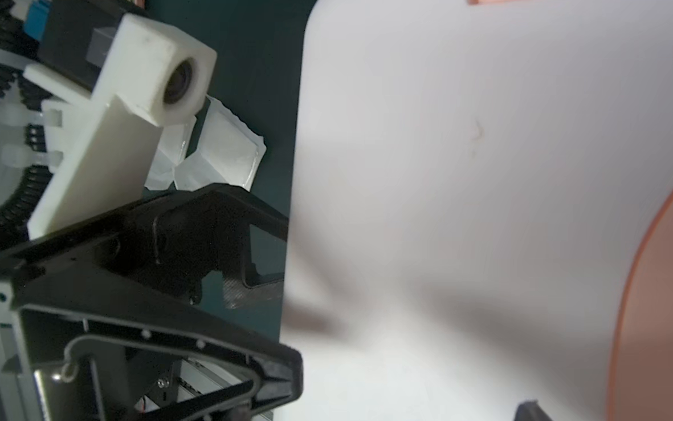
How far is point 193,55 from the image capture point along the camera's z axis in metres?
0.155

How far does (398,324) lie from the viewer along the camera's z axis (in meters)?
0.132

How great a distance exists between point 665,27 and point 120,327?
6.82 inches

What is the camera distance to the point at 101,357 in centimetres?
13.2

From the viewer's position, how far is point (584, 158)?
0.097 metres

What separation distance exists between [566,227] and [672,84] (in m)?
0.040

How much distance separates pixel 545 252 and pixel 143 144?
16.3 cm

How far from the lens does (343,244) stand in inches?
5.66

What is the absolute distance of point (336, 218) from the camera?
0.145 m

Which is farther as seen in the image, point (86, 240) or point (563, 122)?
point (86, 240)

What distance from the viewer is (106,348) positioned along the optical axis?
13.3 cm

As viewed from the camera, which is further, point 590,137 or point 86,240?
point 86,240

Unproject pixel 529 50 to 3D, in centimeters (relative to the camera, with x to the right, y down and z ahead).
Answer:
(5.6, -4.3, 10.5)

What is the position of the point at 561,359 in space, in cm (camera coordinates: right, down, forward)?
(6.4, 3.9, 10.2)

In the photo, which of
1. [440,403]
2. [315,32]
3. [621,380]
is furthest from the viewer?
[315,32]

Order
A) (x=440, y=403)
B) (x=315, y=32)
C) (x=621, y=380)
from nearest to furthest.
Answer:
(x=621, y=380), (x=440, y=403), (x=315, y=32)

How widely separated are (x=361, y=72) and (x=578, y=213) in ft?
0.272

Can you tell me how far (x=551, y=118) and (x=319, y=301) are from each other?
100 millimetres

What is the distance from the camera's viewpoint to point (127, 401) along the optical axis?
14.0 cm

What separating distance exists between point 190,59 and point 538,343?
6.10 inches

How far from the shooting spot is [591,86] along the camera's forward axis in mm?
96

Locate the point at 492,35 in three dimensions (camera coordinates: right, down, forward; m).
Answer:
(0.047, -0.049, 0.111)
